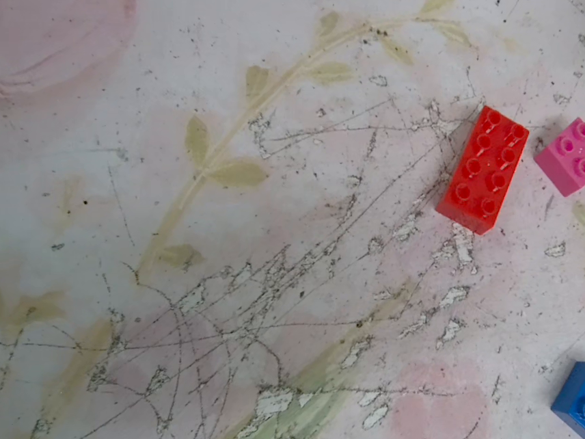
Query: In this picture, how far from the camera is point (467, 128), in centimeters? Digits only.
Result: 27.0
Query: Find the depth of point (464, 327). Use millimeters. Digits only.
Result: 241
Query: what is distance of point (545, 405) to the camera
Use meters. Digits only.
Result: 0.228
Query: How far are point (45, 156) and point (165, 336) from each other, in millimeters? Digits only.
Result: 103
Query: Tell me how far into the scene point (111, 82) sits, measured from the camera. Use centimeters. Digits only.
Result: 28.2
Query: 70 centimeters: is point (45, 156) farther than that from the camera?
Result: no
